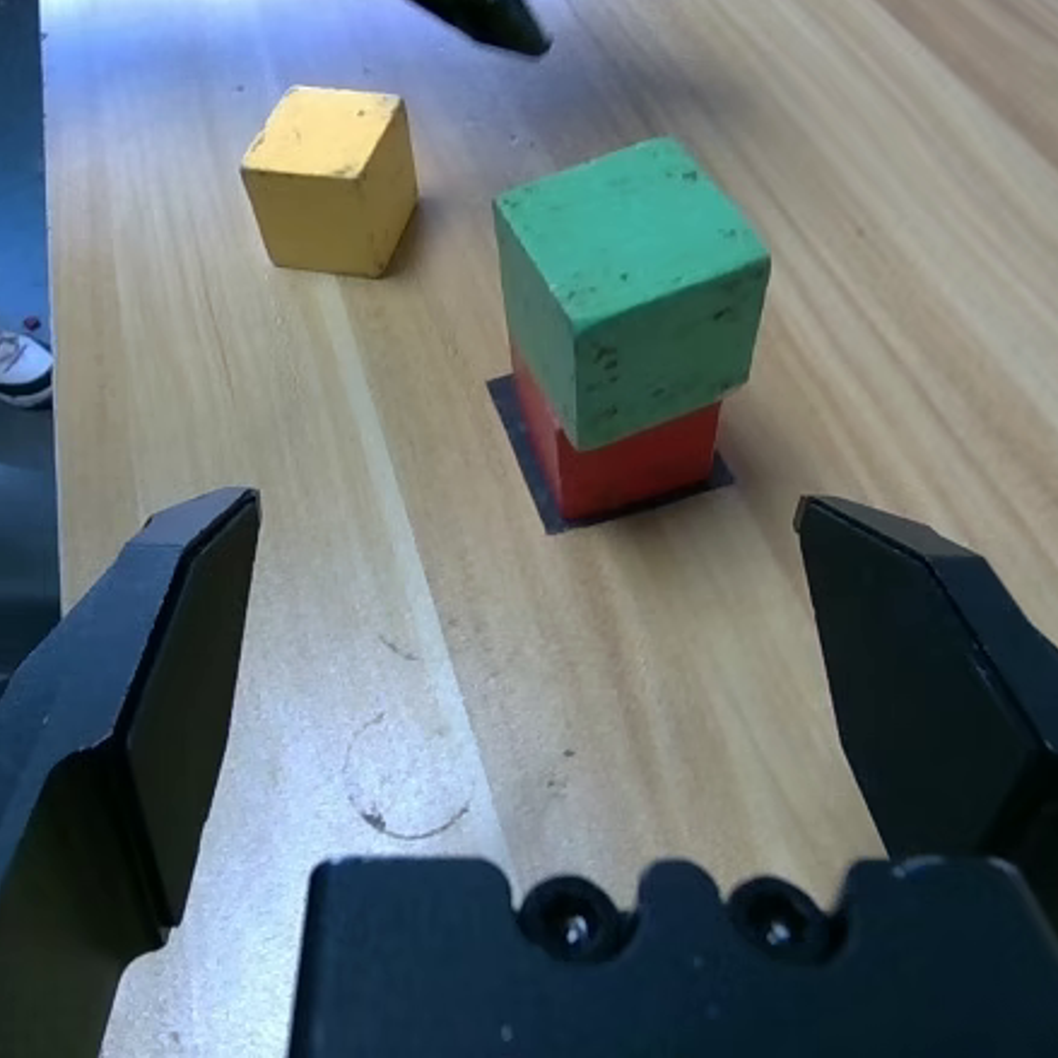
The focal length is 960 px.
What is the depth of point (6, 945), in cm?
6.7
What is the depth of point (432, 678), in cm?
22.3
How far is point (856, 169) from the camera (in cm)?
29.9
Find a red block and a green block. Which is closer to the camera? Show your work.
Red block: pixel (622, 461), depth ~ 22.5 cm
Green block: pixel (637, 287), depth ~ 17.3 cm
Comparison: 17.3 < 22.5
Closer to the camera: green block
